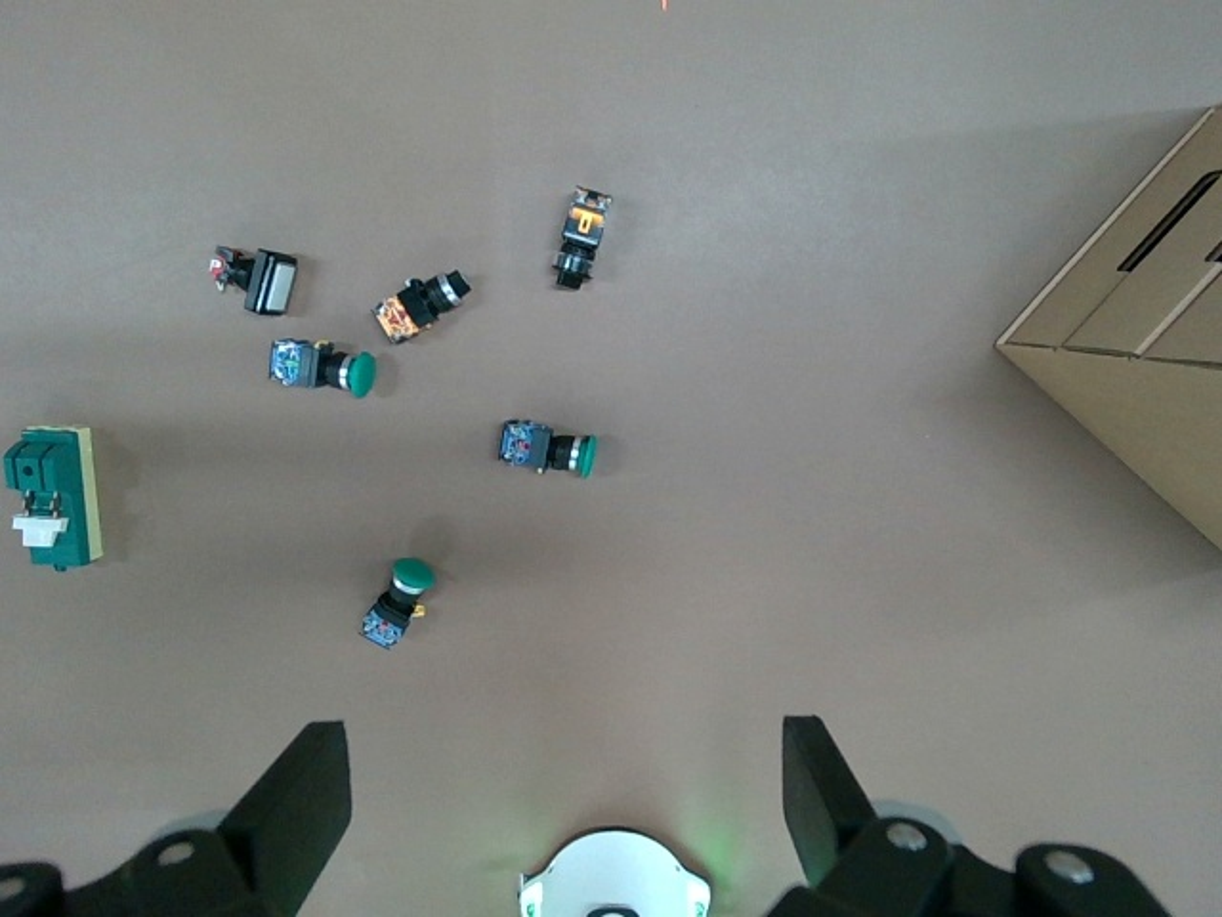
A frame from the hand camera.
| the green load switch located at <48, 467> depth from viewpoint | 60.2 cm. |
